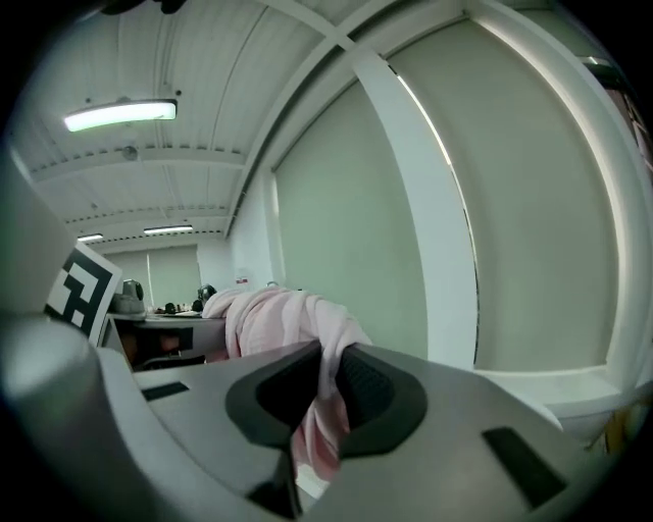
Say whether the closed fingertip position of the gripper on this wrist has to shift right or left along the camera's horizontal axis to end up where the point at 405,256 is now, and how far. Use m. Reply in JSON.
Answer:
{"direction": "right", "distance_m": 0.420}

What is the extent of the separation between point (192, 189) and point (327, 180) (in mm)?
2850

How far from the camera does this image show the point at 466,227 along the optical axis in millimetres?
454

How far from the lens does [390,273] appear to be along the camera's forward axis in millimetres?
857

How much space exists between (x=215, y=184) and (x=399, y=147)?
3124 mm

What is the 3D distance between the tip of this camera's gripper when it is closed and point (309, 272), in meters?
1.378

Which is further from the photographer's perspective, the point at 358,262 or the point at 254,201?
the point at 254,201

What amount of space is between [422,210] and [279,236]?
1680mm

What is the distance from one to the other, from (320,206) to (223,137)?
172.8 centimetres

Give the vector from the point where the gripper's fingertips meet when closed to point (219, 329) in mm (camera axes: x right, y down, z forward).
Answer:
(-92, 5, 11)

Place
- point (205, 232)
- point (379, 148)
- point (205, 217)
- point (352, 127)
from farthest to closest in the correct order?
point (205, 232) → point (205, 217) → point (352, 127) → point (379, 148)

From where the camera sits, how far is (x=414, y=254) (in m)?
0.739

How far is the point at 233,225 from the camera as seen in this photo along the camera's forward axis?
390.8cm

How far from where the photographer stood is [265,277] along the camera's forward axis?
78.07 inches

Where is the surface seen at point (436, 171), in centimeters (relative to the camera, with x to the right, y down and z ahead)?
(44.3, -39.0, 50.1)

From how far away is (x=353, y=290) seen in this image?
1079 mm

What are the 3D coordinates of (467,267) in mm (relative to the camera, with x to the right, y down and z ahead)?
(522, 5, 463)

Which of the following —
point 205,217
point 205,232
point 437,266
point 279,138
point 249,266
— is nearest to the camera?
point 437,266

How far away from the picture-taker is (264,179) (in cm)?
184.0

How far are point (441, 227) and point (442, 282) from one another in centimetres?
22.2

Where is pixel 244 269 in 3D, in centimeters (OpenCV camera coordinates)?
(-148.7, 5.9, 252.6)

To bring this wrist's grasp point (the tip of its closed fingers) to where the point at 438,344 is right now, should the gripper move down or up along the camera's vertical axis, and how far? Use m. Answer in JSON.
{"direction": "down", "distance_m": 0.288}

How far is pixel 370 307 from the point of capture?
0.979 meters

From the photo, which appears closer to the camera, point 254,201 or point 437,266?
point 437,266

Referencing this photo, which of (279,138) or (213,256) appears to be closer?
(279,138)

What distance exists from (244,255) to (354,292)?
2.693 metres

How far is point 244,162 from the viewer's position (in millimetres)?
1826
